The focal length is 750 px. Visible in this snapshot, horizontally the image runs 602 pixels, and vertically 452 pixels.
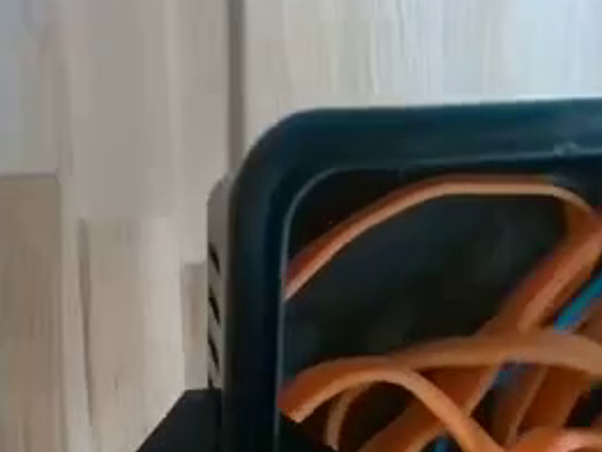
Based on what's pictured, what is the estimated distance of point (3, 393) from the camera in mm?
302

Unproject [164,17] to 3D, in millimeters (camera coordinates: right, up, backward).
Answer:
(-62, 94, -339)

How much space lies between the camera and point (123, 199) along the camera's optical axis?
32.9cm

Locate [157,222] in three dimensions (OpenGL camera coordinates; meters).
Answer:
(-0.065, 0.002, -0.337)

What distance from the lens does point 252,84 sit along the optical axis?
360 millimetres

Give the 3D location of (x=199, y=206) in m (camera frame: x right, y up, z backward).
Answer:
(-0.048, 0.009, -0.347)

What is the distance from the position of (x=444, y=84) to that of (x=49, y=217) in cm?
21.5

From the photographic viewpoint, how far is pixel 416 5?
1.322ft

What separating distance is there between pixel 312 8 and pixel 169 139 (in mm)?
97

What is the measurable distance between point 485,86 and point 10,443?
0.300 meters

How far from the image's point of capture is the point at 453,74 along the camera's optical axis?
41.4 centimetres

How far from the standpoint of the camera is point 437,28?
1.342ft

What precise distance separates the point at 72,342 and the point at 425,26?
9.36 inches

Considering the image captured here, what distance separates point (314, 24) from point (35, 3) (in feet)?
0.439

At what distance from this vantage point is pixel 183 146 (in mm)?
343

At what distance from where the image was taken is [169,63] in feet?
1.115

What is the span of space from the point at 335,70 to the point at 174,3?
0.087m

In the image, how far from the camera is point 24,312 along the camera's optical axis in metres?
0.307
